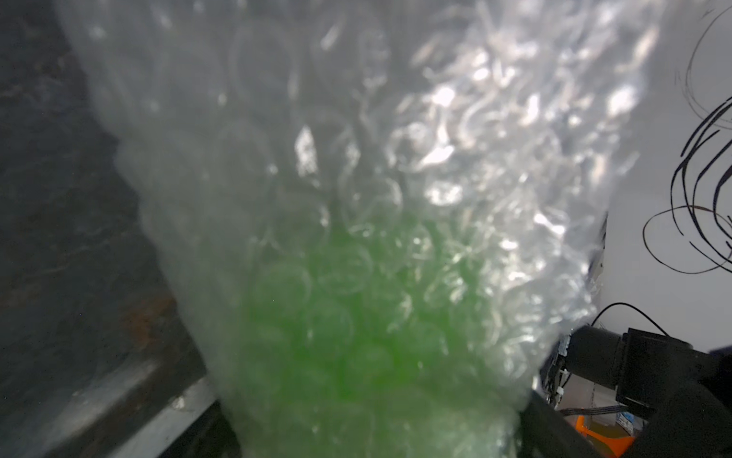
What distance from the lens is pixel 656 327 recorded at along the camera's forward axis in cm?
62.5

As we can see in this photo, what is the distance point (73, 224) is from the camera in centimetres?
7.8

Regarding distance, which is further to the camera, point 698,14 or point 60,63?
point 698,14

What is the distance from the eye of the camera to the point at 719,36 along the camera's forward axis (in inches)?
16.22

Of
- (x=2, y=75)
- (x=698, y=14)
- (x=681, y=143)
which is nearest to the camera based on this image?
(x=2, y=75)

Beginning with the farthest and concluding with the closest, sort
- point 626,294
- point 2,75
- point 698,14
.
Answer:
point 626,294 → point 698,14 → point 2,75

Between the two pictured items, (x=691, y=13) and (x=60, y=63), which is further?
(x=691, y=13)

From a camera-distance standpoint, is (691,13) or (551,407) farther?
(691,13)

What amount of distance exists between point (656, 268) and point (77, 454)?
784 millimetres

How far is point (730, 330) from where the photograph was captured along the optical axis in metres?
0.546

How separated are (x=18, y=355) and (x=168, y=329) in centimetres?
2.9

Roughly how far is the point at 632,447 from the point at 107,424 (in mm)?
209

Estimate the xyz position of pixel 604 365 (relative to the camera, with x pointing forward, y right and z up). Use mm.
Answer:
(408, 305, -162)

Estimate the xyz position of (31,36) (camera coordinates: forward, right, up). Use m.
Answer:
(0.068, -0.070, 0.038)

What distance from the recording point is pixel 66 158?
75 mm

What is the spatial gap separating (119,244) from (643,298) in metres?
0.820

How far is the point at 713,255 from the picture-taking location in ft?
1.689

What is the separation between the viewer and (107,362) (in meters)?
0.087

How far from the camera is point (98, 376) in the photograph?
0.086 m

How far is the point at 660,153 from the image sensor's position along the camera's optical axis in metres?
0.493

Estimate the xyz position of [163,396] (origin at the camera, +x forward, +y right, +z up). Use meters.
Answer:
(0.098, -0.059, -0.046)

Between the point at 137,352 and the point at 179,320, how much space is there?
0.012 metres

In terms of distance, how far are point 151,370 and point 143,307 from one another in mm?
18
